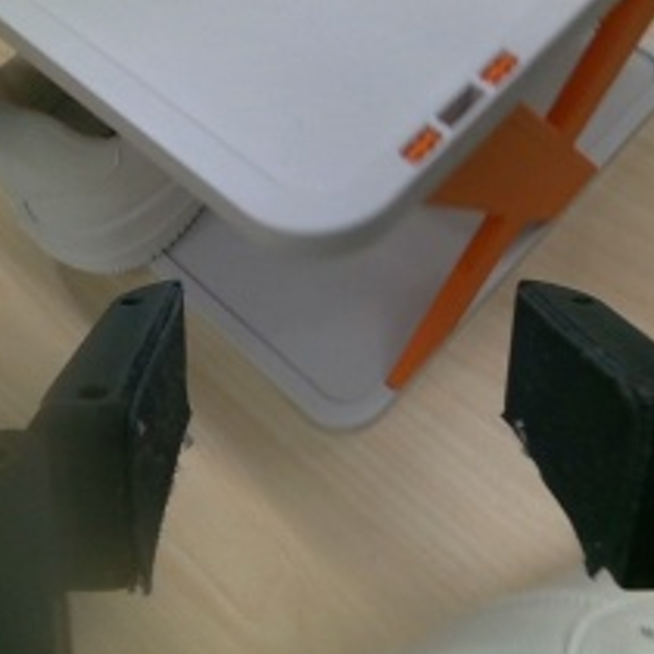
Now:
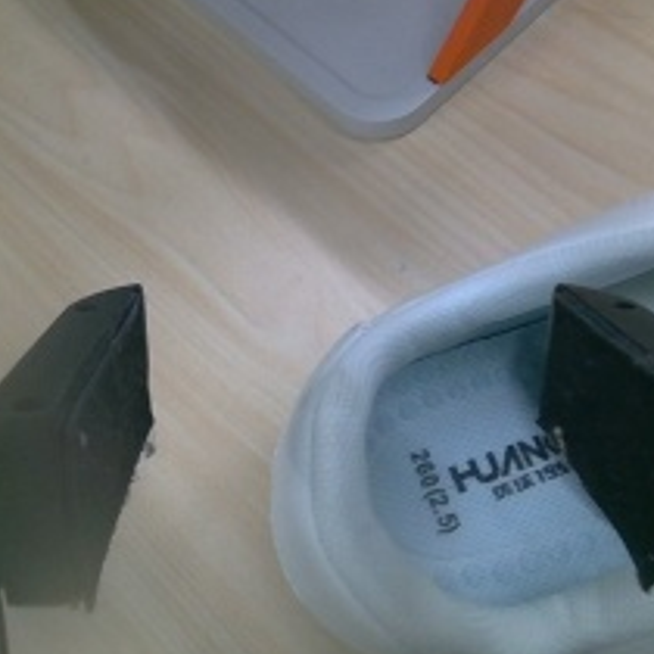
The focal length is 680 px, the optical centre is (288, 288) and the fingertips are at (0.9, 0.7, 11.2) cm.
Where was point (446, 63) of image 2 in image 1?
[402, 370]
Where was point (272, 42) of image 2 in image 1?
[251, 344]
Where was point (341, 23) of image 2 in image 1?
[310, 327]
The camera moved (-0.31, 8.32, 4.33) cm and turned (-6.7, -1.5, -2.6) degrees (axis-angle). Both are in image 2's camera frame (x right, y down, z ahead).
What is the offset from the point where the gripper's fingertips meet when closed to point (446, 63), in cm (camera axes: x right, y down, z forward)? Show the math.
In image 1: (402, 370)
Lens distortion: small
Corrected for the turn = (402, 370) rotated by (6.7, 1.5, 2.6) degrees = (417, 296)
Shift in y = 296 − 63 = 233 px
Pixels from centre = 296 − 288 = 8 px
Depth = (focal length × move down − pixels from centre × move ahead) ÷ shift = (680 × 8.32 − 8 × 4.33) ÷ 233 = (5657.6 − 34.64) ÷ 233 = 5622.96 ÷ 233 = 24.1 cm
Right of the camera = (x − centre x) × depth ÷ focal length = (446 − 288) × 24.1 ÷ 680 = 5.6 cm
Down from the camera = (y − centre y) × depth ÷ focal length = (63 − 288) × 24.1 ÷ 680 = -8.0 cm
Offset = (right, down, depth) − fingertips = (5.6, -8.0, 24.1) − (0.9, 0.7, 11.2) = (4.7, -8.7, 12.9) cm
Is that point where the fingertips would close? no
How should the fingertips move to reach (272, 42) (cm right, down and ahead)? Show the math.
In image 1: (251, 344)
Lens distortion: small
Corrected for the turn = (251, 344) rotated by (6.7, 1.5, 2.6) degrees = (268, 263)
Shift in y = 263 − 42 = 221 px
Pixels from centre = 263 − 288 = -25 px
Depth = (focal length × move down − pixels from centre × move ahead) ÷ shift = (680 × 8.32 − (-25) × 4.33) ÷ 221 = (5657.6 − (-108.25)) ÷ 221 = 5765.85 ÷ 221 = 26.1 cm
Right of the camera = (x − centre x) × depth ÷ focal length = (272 − 288) × 26.1 ÷ 680 = -0.6 cm
Down from the camera = (y − centre y) × depth ÷ focal length = (42 − 288) × 26.1 ÷ 680 = -9.4 cm
Offset = (right, down, depth) − fingertips = (-0.6, -9.4, 26.1) − (0.9, 0.7, 11.2) = (-1.5, -10.1, 14.9) cm
Is that point where the fingertips would close? no
